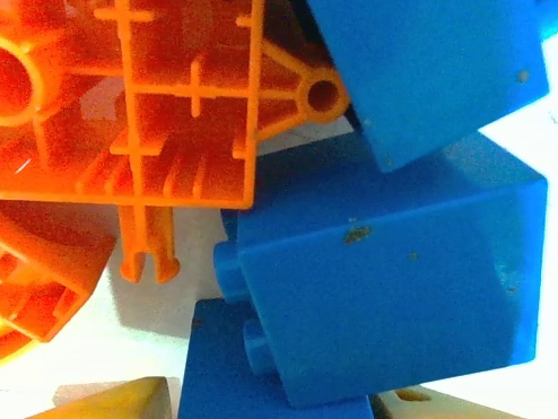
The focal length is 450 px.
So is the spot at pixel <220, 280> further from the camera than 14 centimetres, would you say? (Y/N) N
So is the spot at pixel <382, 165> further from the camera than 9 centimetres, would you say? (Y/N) N
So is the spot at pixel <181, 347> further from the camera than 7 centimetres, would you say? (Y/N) Y
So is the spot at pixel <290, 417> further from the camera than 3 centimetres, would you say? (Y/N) Y
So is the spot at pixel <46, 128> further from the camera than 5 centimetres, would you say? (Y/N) Y
